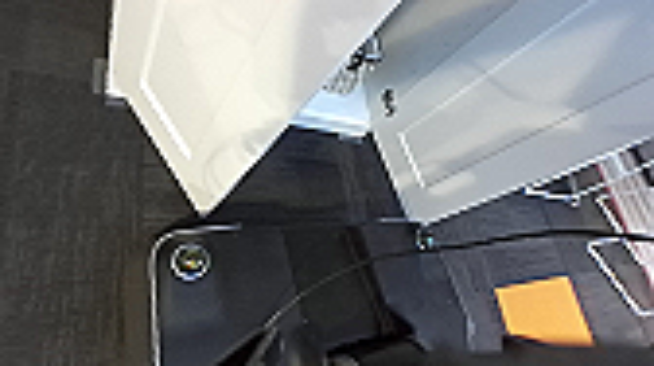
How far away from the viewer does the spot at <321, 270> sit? 70.6cm
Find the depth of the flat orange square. 144.2cm
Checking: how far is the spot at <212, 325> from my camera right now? 51.4cm
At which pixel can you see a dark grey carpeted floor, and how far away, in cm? <60, 196>, 71.1cm
